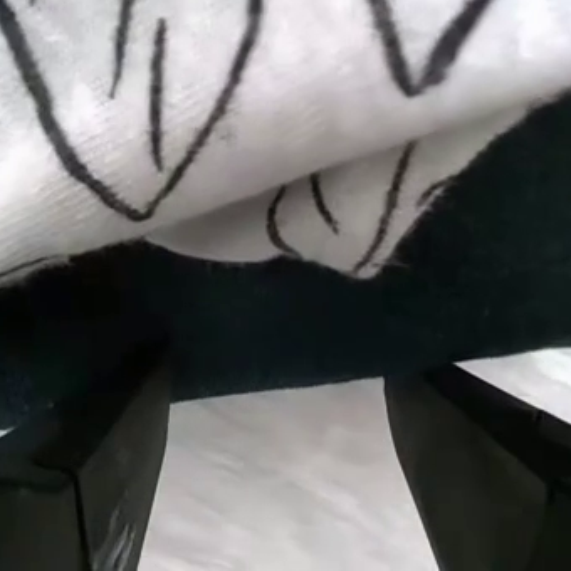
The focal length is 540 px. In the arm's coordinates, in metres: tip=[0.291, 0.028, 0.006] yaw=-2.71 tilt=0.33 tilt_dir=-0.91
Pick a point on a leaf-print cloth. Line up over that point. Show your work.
Leaf-print cloth: at (106, 120)
Spot straight below the gripper: (273, 363)
Error right in the image: about -0.021 m
Error up in the image: about 0.037 m
Image right, in the arm's axes = (cos(yaw), sin(yaw)) = (cos(-2.71), sin(-2.71)) = (-0.908, -0.418)
Image up, in the arm's axes = (-sin(yaw), cos(yaw)) = (0.418, -0.908)
Move = error right * image right + error up * image up = -0.021 * (-0.908, -0.418) + 0.037 * (0.418, -0.908) = (0.035, -0.025) m
New position = tip + move = (0.291, 0.028) + (0.035, -0.025) = (0.326, 0.003) m
Distance to move = sqrt(0.035^2 + (-0.025)^2) = 0.043 m
Lined up to begin with (within 0.02 m)? 0.043 >= 0.02, so no
